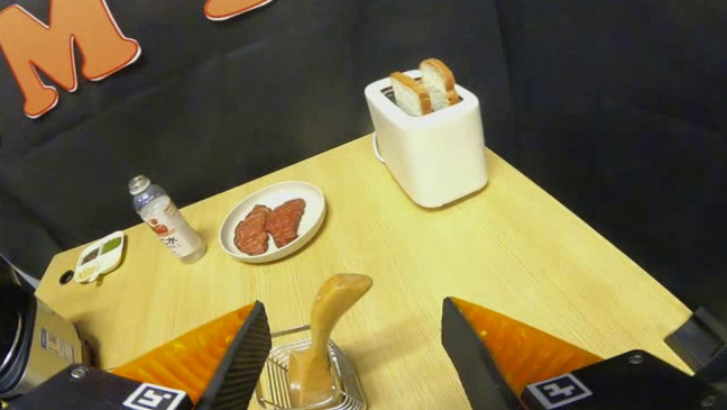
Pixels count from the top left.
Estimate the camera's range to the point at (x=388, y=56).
717 millimetres.
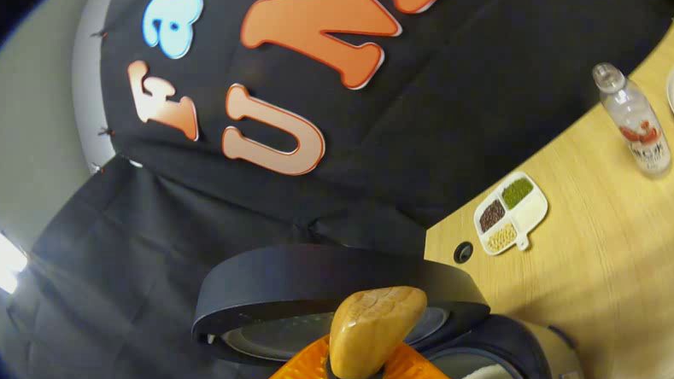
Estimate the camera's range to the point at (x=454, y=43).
393 millimetres.
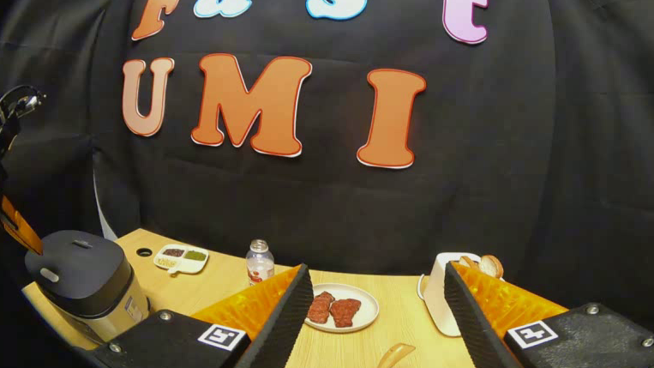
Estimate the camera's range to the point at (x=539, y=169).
706 millimetres.
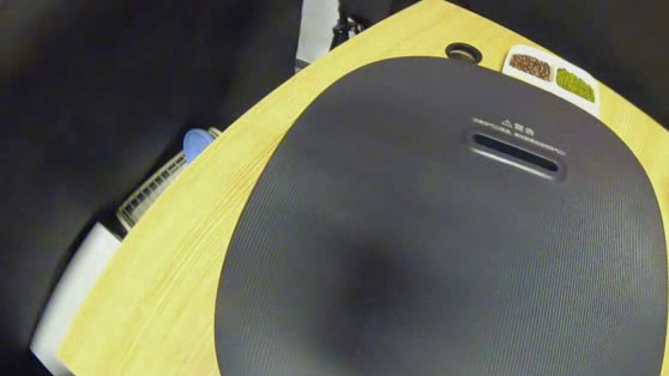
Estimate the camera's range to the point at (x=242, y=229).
153 millimetres.
